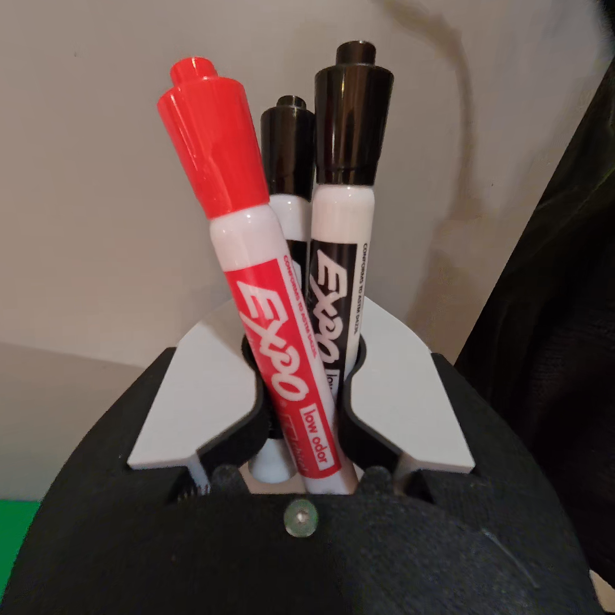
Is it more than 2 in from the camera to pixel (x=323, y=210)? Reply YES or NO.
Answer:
YES
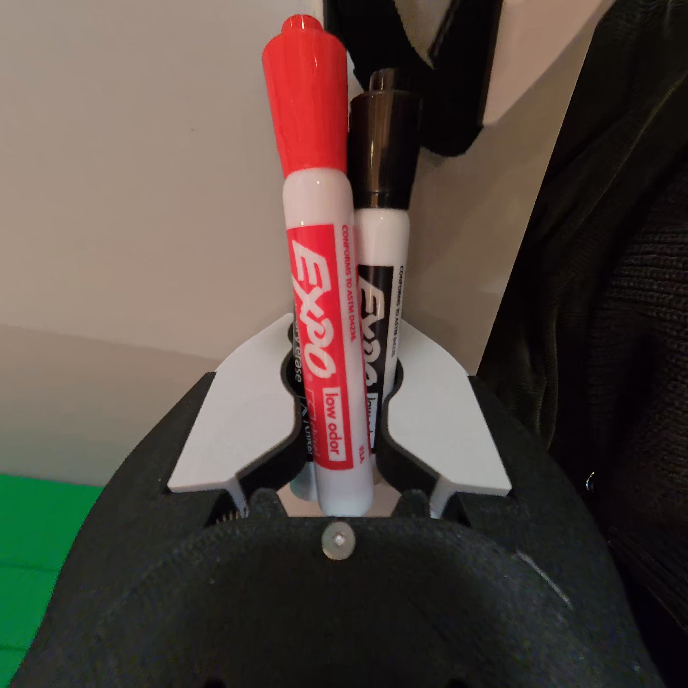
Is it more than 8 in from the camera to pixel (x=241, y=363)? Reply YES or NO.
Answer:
NO
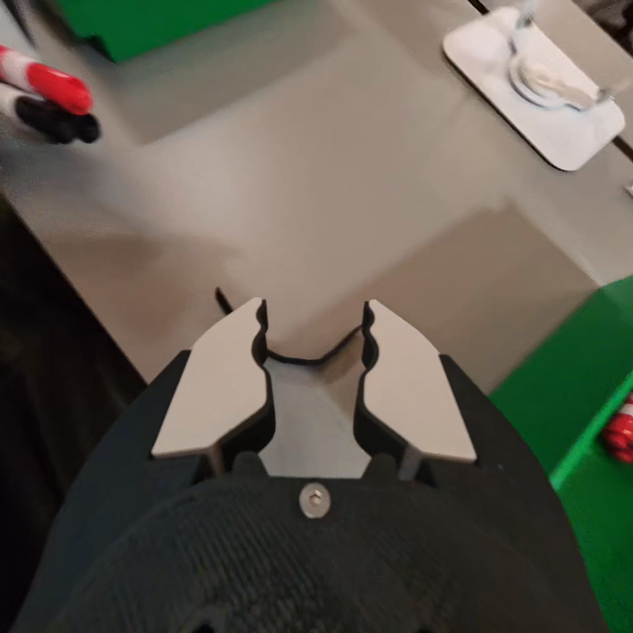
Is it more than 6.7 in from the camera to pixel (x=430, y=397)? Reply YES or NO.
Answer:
NO
